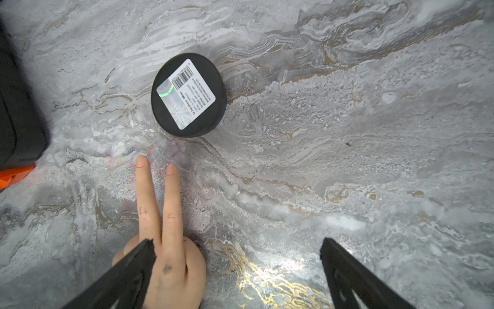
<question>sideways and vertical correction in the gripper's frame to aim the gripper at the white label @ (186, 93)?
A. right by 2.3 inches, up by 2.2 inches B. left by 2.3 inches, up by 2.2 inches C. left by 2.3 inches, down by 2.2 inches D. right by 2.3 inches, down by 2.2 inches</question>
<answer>B.</answer>
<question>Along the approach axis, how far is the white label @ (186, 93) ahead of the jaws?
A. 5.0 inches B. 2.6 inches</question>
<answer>A.</answer>
